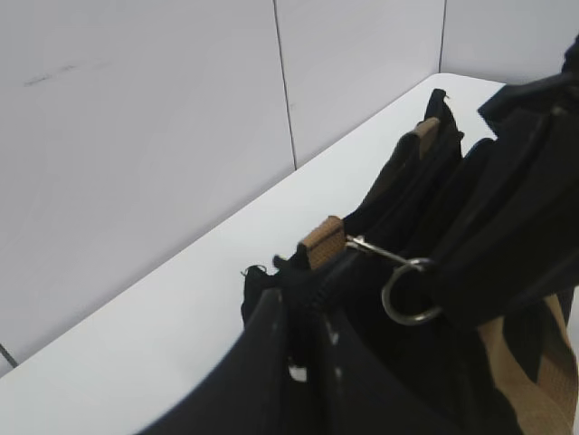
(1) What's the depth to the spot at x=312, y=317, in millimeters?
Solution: The spot at x=312, y=317 sits about 100 millimeters away.
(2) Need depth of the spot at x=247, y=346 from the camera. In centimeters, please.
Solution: Roughly 8.7 centimeters.
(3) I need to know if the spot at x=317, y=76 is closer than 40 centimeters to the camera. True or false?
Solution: false
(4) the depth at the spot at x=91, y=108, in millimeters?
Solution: 400 millimeters, roughly.
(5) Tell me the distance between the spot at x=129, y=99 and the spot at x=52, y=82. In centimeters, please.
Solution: roughly 7.0 centimeters
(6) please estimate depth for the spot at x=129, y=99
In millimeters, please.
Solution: I'd say 423 millimeters.
